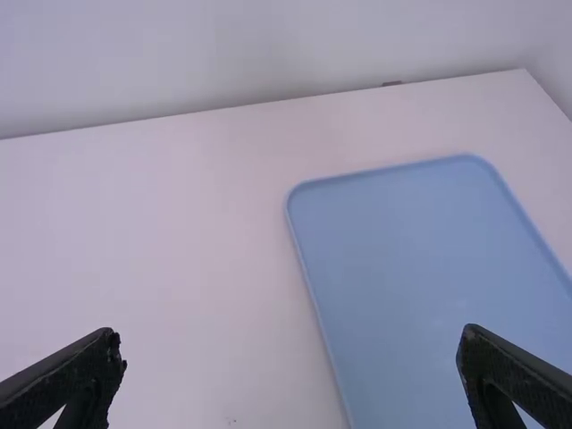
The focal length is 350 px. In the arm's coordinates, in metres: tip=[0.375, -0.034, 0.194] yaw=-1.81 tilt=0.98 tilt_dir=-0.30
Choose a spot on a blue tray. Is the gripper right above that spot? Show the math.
Blue tray: pixel (416, 250)
Going straight down, the gripper lands at: (266, 397)
Gap right in the image ~ 0.157 m
Gap up in the image ~ 0.141 m
Image right, in the arm's axes = (cos(yaw), sin(yaw)) = (cos(-1.81), sin(-1.81)) = (-0.237, -0.972)
Image up, in the arm's axes = (-sin(yaw), cos(yaw)) = (0.972, -0.237)
Move = gap right * image right + gap up * image up = 0.157 * (-0.237, -0.972) + 0.141 * (0.972, -0.237) = (0.100, -0.186) m
New position = tip + move = (0.375, -0.034) + (0.100, -0.186) = (0.475, -0.220) m
Distance to move = sqrt(0.100**2 + (-0.186)**2) = 0.211 m
Lined up (within 0.02 m)? 0.211 >= 0.02, so no
